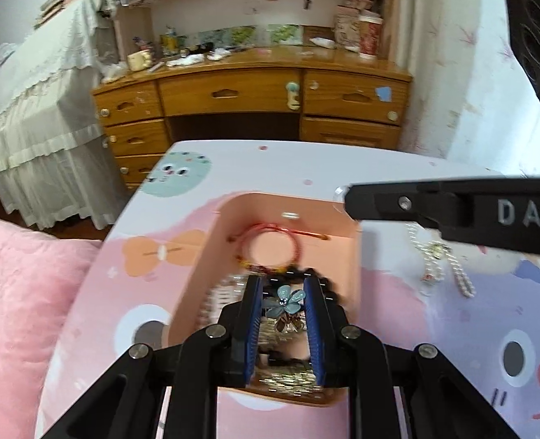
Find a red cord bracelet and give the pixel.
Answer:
(274,245)

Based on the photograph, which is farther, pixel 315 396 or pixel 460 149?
pixel 460 149

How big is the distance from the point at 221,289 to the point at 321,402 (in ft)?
0.425

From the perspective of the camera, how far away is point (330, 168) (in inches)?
13.93

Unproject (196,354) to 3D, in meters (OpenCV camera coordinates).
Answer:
(-0.022, 0.040, 0.065)

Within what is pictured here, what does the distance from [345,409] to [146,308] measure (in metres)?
0.197

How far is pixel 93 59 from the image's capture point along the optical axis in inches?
29.17

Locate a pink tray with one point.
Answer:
(235,209)

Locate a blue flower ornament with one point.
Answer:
[284,301]

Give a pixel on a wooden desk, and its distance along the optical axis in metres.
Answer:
[251, 93], 0.728 metres

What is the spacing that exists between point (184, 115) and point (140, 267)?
752 mm

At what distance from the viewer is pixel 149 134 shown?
0.879m

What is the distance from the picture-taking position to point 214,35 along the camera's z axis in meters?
1.011

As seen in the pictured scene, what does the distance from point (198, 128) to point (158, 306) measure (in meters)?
0.789

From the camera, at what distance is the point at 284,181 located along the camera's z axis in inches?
13.31

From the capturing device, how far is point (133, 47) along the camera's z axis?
2.865ft

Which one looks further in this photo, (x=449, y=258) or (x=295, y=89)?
(x=295, y=89)

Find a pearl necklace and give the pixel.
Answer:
[440,258]

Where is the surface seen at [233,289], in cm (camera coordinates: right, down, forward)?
(-3.3, 6.3, 21.8)

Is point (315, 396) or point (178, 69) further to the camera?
point (178, 69)

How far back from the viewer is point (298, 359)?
169 millimetres

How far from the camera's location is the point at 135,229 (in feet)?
0.947
